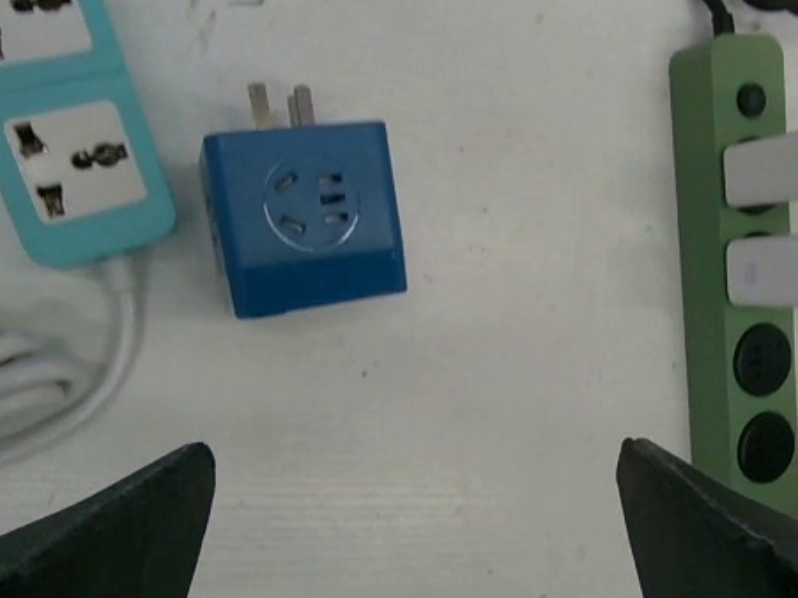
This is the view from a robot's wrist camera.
If paint floods the photo upward from the bottom, does the blue cube plug stay clear of it longer than the teal power strip seen at (52, 82)? Answer: No
Which side of the green power strip seen at (705, 294) is the inner side, facing the teal power strip seen at (52, 82), in the image, left or right? Answer: Left
To centre the green power strip seen at (705, 294) in the photo, should the camera be panned right or left? Answer: Right
Exchanging the teal power strip seen at (52, 82) with the blue cube plug, does the teal power strip seen at (52, 82) travel toward the image's left or right side? Answer: Right
